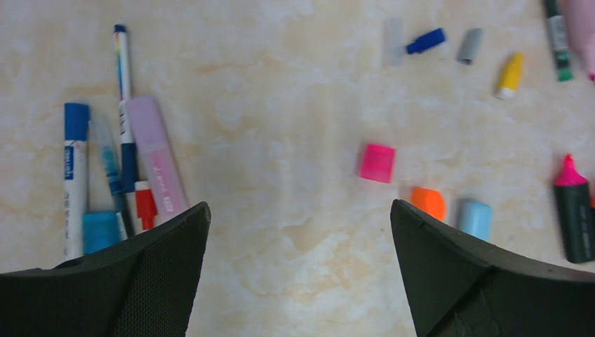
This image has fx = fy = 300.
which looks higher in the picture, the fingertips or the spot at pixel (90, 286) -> the fingertips
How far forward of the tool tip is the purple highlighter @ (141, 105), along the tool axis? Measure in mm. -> 120 millimeters
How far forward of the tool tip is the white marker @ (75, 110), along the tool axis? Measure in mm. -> 113 millimeters
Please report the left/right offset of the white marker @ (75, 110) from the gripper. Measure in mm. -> left by 187 millimeters
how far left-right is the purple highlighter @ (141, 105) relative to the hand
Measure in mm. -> left by 134 millimeters
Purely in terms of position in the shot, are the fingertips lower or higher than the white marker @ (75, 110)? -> lower
